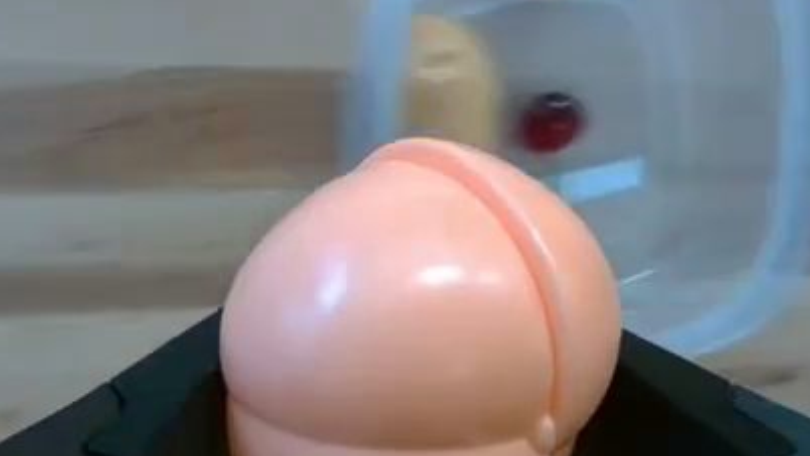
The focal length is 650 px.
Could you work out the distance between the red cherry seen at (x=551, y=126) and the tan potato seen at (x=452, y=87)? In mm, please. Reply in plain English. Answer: Measured point to point, the red cherry seen at (x=551, y=126) and the tan potato seen at (x=452, y=87) are 60 mm apart.
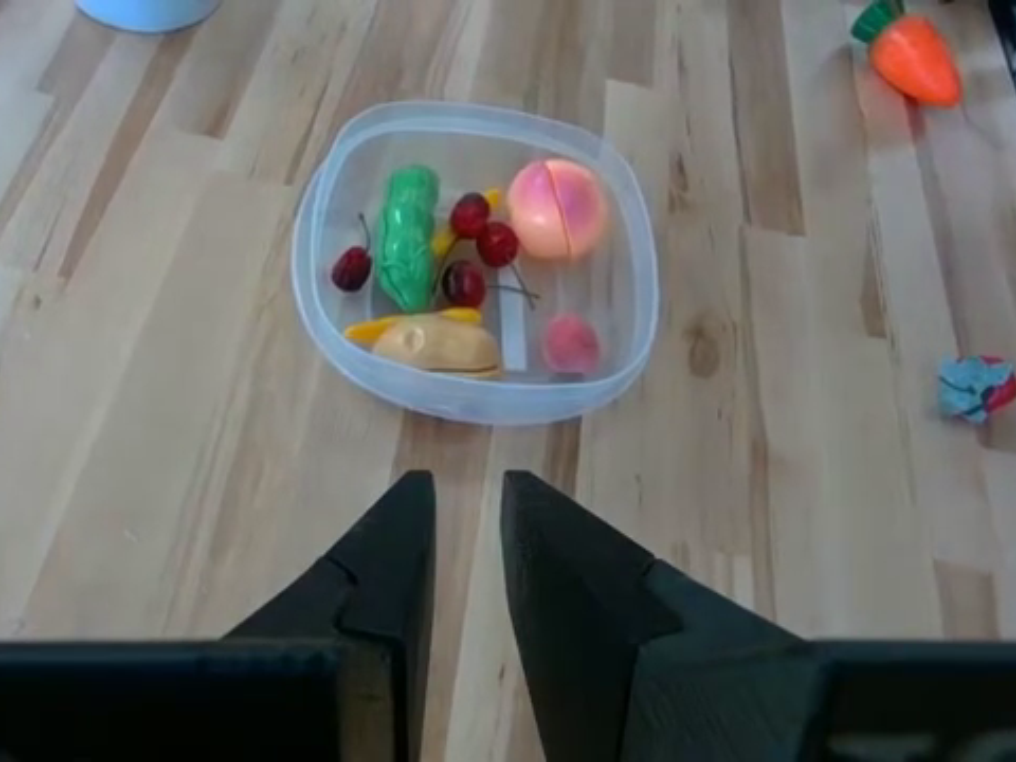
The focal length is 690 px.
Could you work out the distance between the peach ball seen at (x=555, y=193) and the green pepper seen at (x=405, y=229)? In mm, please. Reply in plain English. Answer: Measured point to point, the peach ball seen at (x=555, y=193) and the green pepper seen at (x=405, y=229) are 77 mm apart.
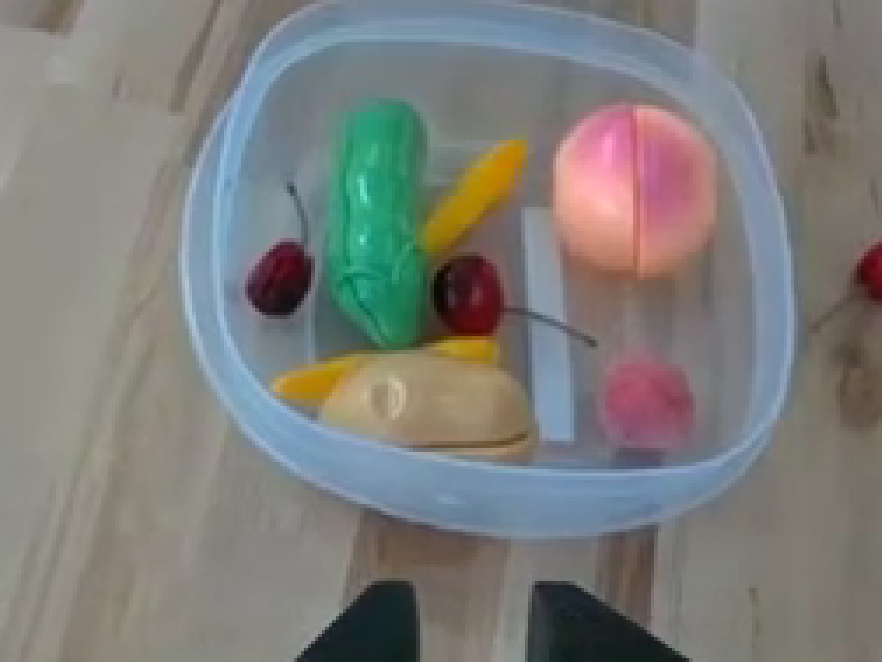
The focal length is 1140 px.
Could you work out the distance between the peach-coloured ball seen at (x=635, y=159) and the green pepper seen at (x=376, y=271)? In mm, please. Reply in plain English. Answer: Measured point to point, the peach-coloured ball seen at (x=635, y=159) and the green pepper seen at (x=376, y=271) are 85 mm apart.
